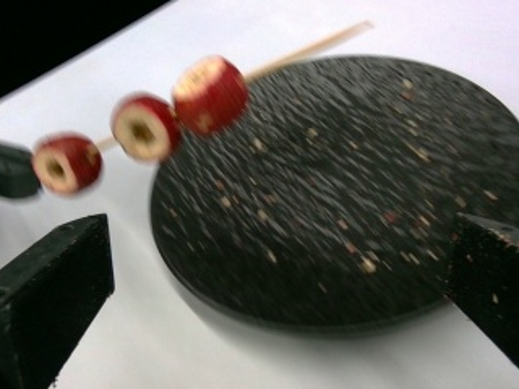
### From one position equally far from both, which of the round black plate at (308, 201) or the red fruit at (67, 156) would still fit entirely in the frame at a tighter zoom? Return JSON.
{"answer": "the red fruit"}

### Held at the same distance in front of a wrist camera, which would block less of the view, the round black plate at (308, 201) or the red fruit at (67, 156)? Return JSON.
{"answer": "the red fruit"}

